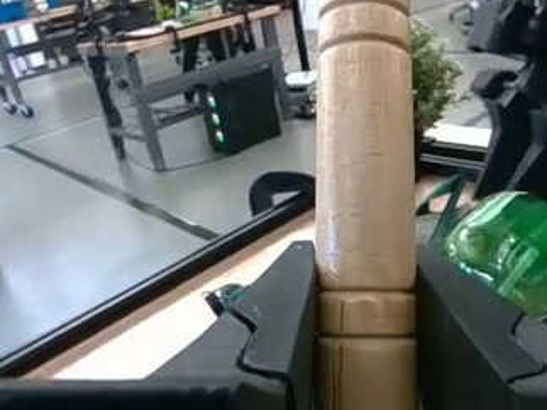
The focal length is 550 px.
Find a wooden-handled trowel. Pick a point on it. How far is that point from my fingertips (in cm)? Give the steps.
Where the fingertips would meet: pixel (366, 276), depth: about 11.0 cm
Wooden-handled trowel: pixel (366, 160), depth: about 9.1 cm
Forward = object depth - fingertip depth = 9.1 - 11.0 = -1.9 cm
Right of the fingertips: about -0.2 cm
Down from the fingertips: about -2.2 cm
Total distance = sqrt(forward^2 + right^2 + down^2) = sqrt((-1.9)^2 + (-0.2)^2 + (-2.2)^2) = 2.9 cm
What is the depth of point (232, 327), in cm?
7.1
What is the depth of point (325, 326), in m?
0.088
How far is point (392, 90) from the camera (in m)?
0.094
